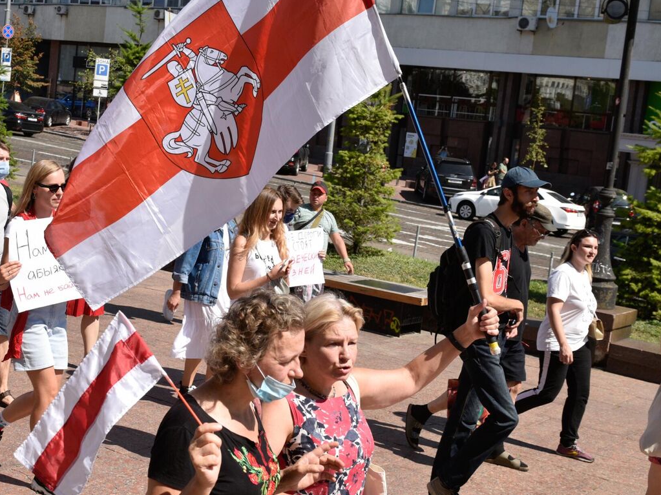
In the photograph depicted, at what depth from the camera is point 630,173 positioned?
158 feet

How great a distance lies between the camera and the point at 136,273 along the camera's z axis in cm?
395

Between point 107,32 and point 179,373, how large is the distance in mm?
59563

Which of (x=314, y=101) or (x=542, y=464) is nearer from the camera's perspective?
(x=314, y=101)

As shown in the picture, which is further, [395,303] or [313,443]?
[395,303]

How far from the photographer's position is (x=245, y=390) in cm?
336

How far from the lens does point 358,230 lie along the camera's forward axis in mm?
20375

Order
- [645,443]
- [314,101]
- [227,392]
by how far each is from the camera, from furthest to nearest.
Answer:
[645,443] > [314,101] > [227,392]

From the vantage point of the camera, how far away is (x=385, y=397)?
14.6ft

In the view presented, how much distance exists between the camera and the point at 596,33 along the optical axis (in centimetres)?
5030

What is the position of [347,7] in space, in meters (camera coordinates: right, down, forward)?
(0.06, -0.93, 4.33)

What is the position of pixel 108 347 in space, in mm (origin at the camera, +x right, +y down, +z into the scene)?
(-767, 346, 3779)

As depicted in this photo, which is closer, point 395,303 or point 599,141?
point 395,303

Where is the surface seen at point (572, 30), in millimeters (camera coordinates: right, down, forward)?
(10767, -9698, 50873)

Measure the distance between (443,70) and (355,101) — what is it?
170ft

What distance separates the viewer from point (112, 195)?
398 cm

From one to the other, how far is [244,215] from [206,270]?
2.00ft

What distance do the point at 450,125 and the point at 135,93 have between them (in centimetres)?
5150

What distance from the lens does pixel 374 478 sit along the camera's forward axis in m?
4.09

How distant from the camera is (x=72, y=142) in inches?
1878

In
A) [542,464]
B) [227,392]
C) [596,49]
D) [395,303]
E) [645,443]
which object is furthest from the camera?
[596,49]

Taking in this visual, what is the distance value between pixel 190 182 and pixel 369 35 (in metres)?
0.91

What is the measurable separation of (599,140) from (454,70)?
8010 millimetres
